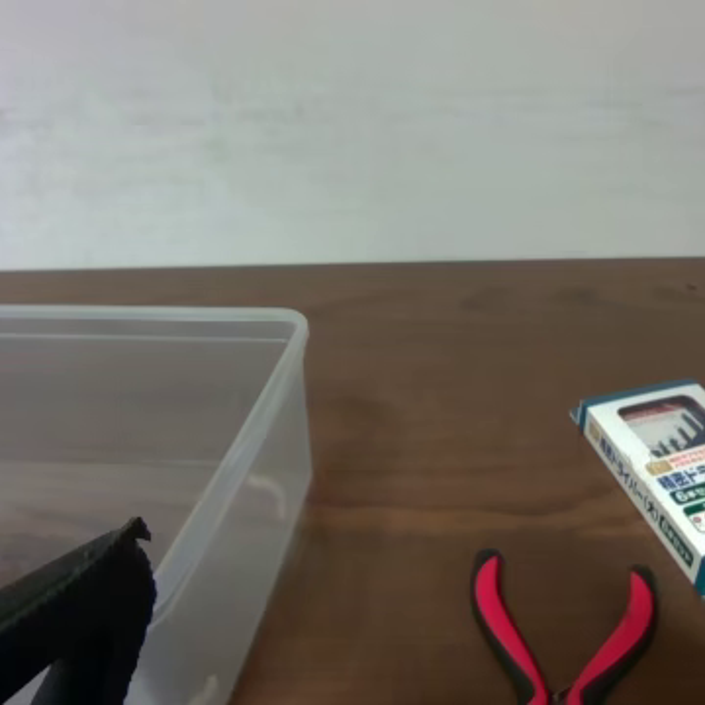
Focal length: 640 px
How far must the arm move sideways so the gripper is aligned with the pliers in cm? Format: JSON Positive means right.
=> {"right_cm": 6.9}
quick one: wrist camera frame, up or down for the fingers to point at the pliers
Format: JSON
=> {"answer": "down"}
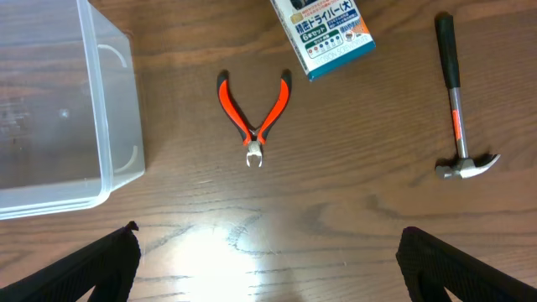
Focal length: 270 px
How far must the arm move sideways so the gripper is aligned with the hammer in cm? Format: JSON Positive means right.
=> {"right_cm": 22.0}
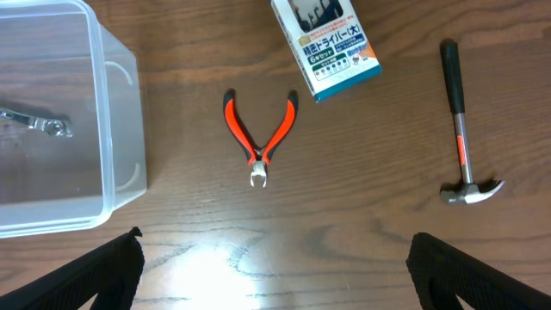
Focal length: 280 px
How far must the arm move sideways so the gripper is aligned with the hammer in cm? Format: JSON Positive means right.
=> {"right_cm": 21.7}
